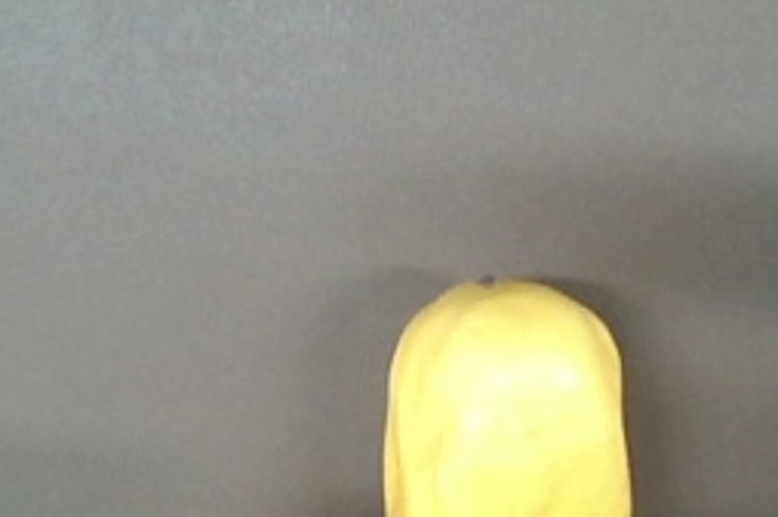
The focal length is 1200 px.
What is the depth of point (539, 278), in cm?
27.9
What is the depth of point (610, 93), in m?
0.269
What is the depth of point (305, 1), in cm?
26.9
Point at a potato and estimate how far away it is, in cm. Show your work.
Location: (512, 472)
Edges: (382, 476), (628, 476)
Size in the image = 628 - 382 = 246 px
True size ≈ 4.6 cm
Depth = focal length × true size / size in the image = 1200 × 4.6 / 246 = 22.4 cm
